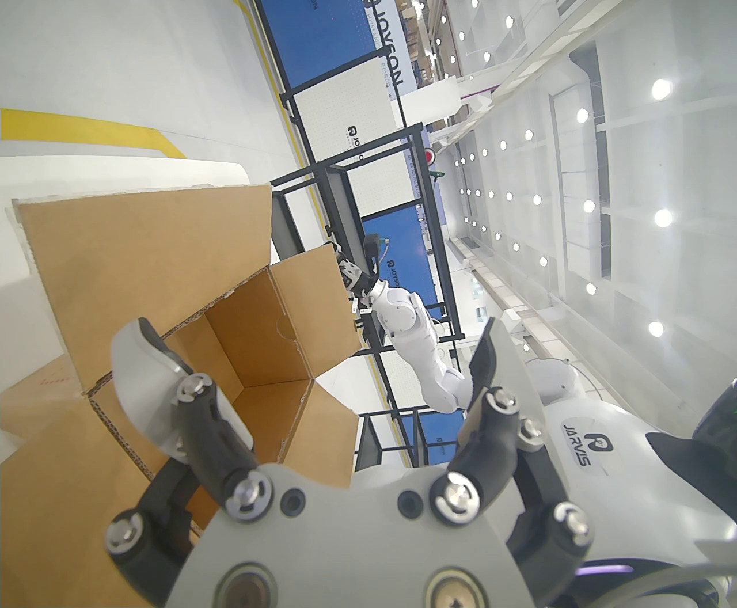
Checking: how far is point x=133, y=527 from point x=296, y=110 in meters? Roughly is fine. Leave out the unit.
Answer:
3.4
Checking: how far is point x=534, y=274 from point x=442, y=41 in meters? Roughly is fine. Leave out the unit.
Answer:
4.5
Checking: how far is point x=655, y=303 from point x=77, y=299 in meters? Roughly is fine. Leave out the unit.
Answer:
5.3
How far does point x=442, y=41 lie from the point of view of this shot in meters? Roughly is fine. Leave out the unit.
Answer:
4.4
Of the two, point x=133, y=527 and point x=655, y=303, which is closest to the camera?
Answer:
point x=133, y=527
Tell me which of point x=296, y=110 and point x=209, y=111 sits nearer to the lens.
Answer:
point x=209, y=111
